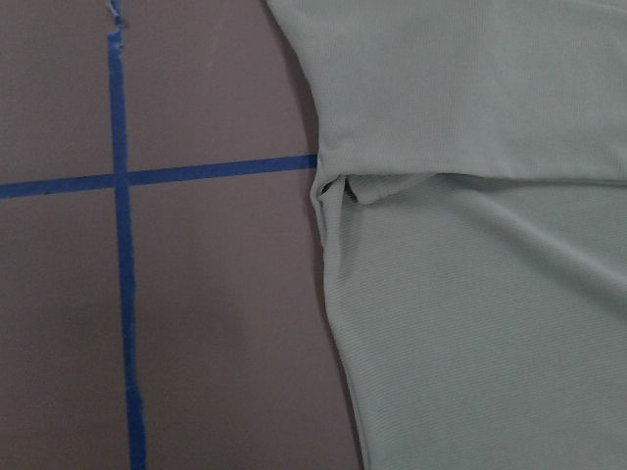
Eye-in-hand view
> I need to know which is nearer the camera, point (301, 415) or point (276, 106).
point (301, 415)
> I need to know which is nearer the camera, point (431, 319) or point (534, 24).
point (431, 319)
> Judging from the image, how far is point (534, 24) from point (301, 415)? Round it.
about 0.34m
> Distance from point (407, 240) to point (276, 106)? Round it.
about 0.13m
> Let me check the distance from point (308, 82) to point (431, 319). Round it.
about 0.19m
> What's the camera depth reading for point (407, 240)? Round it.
about 0.31m
